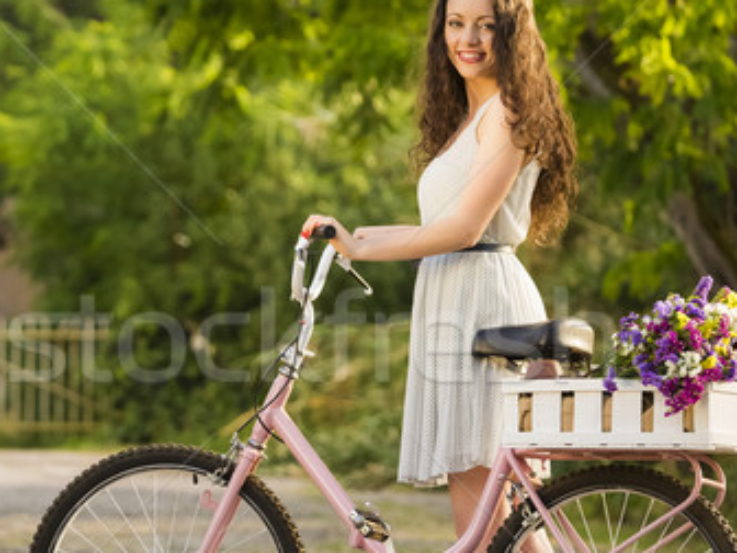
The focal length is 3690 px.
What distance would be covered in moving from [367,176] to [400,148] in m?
0.76

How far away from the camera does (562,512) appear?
27.2 feet

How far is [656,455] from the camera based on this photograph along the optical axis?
840 centimetres

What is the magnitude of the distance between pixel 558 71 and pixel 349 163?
17826 mm

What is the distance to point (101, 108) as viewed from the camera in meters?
39.6

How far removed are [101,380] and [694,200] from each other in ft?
72.9

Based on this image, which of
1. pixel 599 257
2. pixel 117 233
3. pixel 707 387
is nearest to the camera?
pixel 707 387

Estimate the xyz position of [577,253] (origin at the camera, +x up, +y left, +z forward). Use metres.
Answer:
(0.18, -1.62, 28.58)

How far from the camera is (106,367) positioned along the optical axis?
40668mm

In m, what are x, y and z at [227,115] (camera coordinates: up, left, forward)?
(1.03, 0.90, 23.56)

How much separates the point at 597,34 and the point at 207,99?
536 centimetres

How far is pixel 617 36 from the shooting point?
16367 millimetres

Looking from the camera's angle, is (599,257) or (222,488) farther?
(599,257)

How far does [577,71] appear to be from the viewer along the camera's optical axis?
18491 mm

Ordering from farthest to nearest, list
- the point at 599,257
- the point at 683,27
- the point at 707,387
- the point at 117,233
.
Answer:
the point at 117,233, the point at 599,257, the point at 683,27, the point at 707,387

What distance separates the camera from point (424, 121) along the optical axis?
908 centimetres

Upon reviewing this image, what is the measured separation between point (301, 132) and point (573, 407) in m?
30.6

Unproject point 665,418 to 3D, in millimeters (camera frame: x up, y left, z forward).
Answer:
(-307, -644, 7995)

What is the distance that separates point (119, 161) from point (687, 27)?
23483 millimetres

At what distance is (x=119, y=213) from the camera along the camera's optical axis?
131 feet

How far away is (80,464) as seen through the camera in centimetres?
3300

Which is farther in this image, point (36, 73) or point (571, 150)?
point (36, 73)

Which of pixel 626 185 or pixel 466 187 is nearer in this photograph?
pixel 466 187
